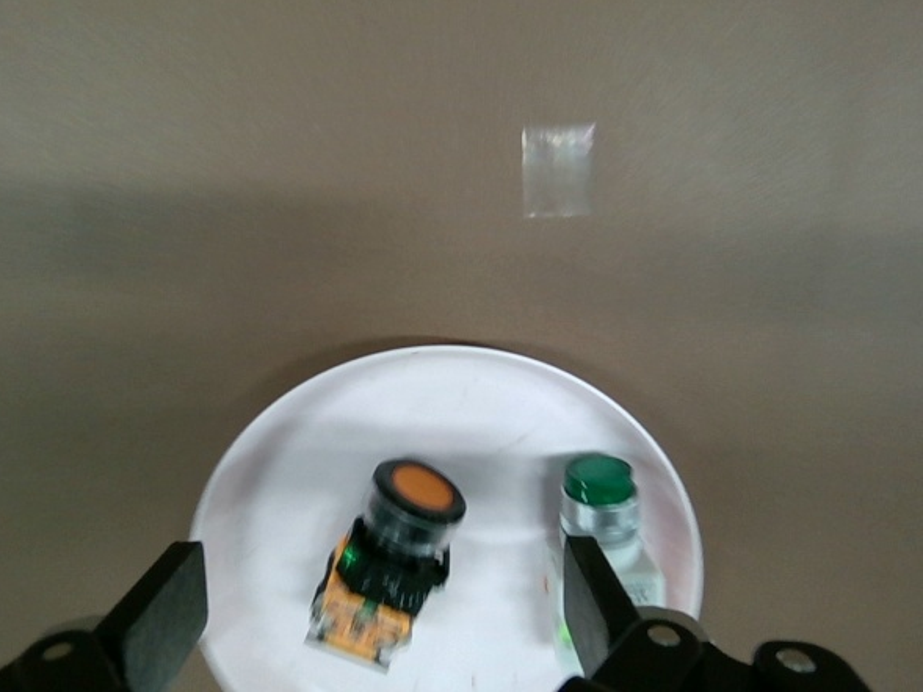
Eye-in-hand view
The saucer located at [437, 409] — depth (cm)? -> 21.6 cm
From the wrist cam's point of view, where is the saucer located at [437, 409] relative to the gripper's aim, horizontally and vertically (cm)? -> right: 1.4 cm and up: 2.7 cm
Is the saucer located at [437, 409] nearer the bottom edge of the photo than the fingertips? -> no
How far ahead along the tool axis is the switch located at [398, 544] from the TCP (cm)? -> 3.2 cm
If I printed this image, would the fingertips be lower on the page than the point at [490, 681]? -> no
